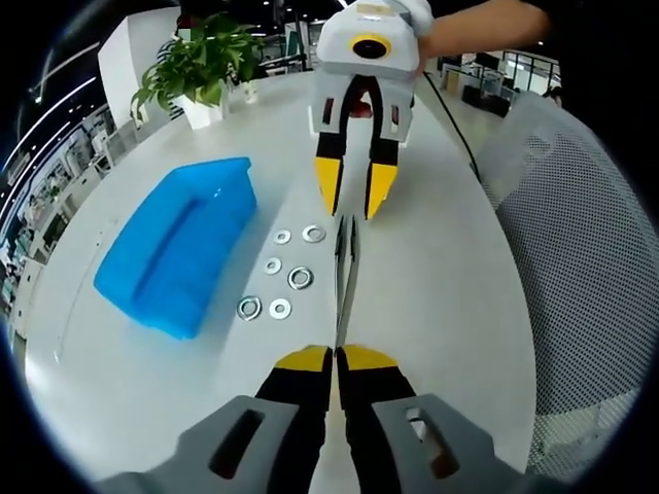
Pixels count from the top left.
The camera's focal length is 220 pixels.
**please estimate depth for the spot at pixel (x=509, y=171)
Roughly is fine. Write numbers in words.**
Two hundred three millimetres

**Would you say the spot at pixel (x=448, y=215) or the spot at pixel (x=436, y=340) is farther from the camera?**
The spot at pixel (x=448, y=215)

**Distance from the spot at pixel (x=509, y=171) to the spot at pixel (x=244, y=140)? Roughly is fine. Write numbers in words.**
Four hundred thirty-one millimetres

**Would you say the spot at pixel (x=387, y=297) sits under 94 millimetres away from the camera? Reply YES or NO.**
NO

